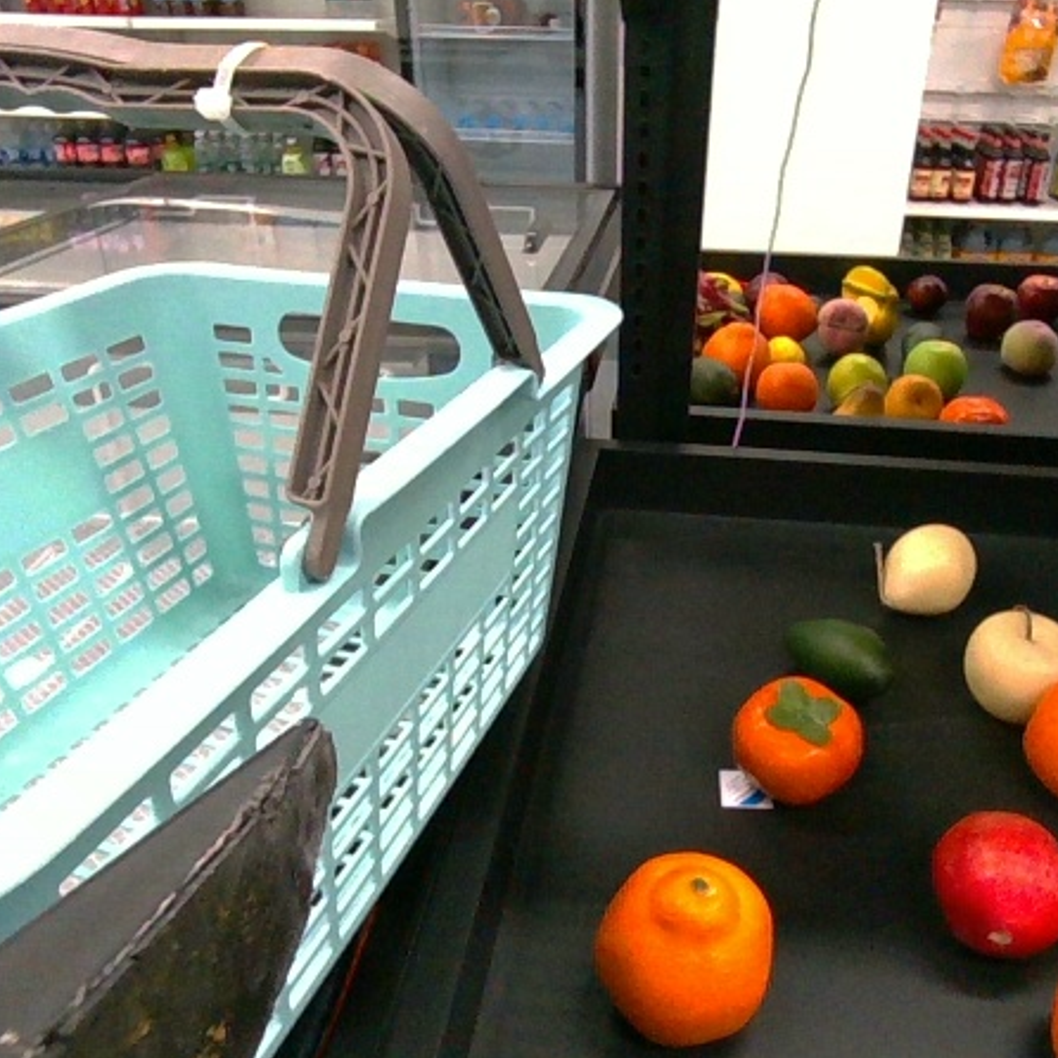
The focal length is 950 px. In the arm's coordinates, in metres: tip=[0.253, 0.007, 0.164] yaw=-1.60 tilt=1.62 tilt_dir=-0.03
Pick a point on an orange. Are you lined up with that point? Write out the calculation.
Orange: at (686, 928)
Spot straight below the gripper: below the picture
Offset right in the picture ~ 0.029 m
Offset up in the picture ~ 0.244 m
Picture right, in the arm's axes = (cos(yaw), sin(yaw)) = (cos(-1.60), sin(-1.60)) = (-0.029, -1.000)
Picture up, in the arm's axes = (-sin(yaw), cos(yaw)) = (1.000, -0.029)
Move = offset right * picture right + offset up * picture up = 0.029 * (-0.029, -1.000) + 0.244 * (1.000, -0.029) = (0.243, -0.036) m
Target = tip + move = (0.253, 0.007) + (0.243, -0.036) = (0.496, -0.029) m
Length of the move = sqrt(0.243**2 + (-0.036)**2) = 0.246 m
Lined up (within 0.02 m)? 0.246 >= 0.02, so no
